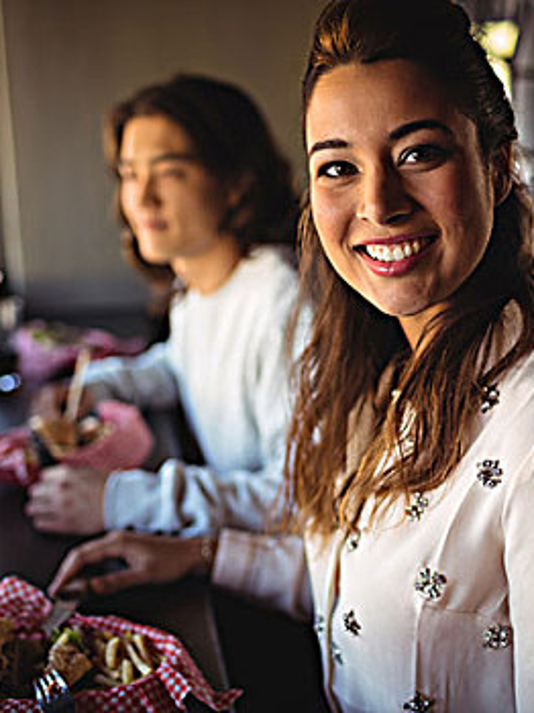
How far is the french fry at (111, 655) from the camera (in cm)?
102.3
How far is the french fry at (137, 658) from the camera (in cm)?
101.2
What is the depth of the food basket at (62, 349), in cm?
248.0
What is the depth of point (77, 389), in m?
1.923
